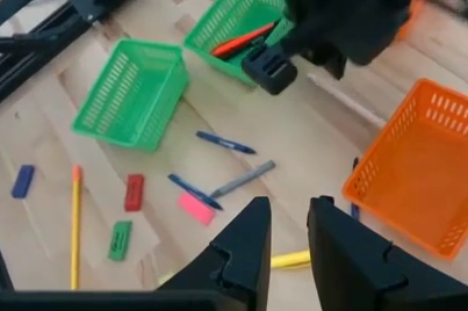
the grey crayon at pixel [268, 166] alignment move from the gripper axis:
0.3 cm right; 12.6 cm down
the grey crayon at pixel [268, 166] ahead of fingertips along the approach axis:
32.6 cm
